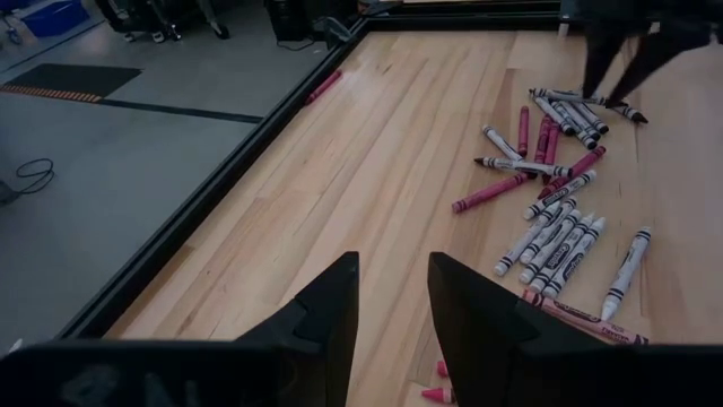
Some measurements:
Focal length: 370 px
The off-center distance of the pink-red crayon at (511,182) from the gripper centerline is twelve centimetres right.
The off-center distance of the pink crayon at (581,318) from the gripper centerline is fourteen centimetres right.
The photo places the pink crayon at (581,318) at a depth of twenty-four centimetres.
